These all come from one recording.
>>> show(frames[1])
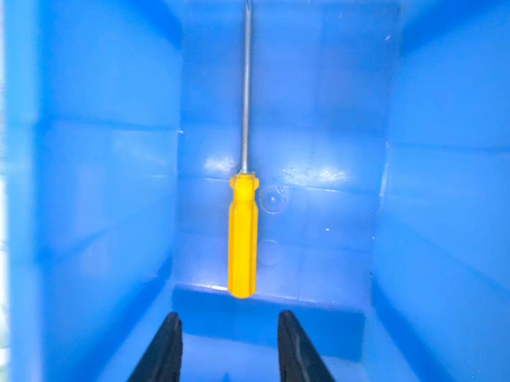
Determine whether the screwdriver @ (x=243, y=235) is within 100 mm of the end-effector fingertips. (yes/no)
Yes
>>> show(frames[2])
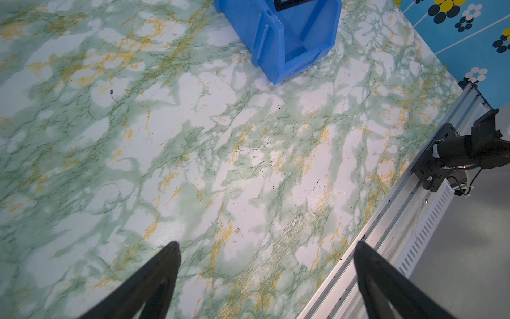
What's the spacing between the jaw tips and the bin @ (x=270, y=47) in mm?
Roughly 301 mm
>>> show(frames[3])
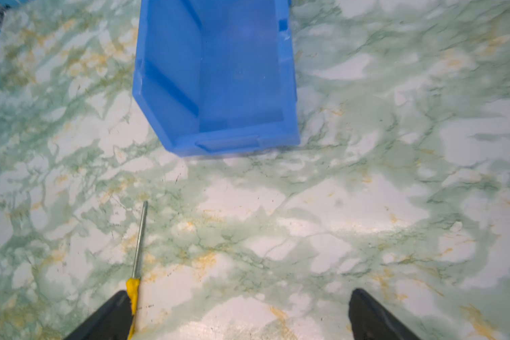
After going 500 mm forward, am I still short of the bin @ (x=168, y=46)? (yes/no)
No
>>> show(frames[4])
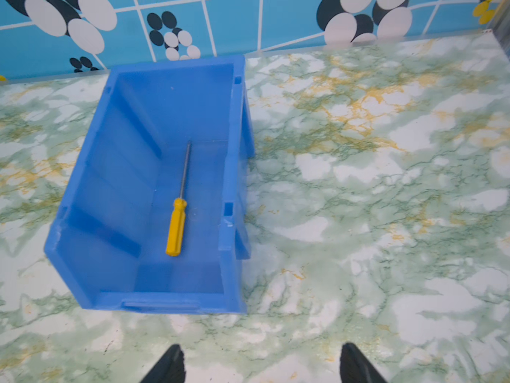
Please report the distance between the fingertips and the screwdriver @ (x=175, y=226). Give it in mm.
Roughly 226 mm
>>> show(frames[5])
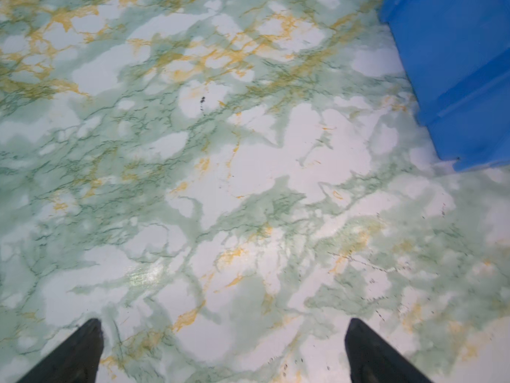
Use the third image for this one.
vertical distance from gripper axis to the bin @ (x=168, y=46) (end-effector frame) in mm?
Up: 92 mm
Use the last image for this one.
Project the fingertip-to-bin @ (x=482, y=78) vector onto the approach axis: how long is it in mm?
Roughly 173 mm
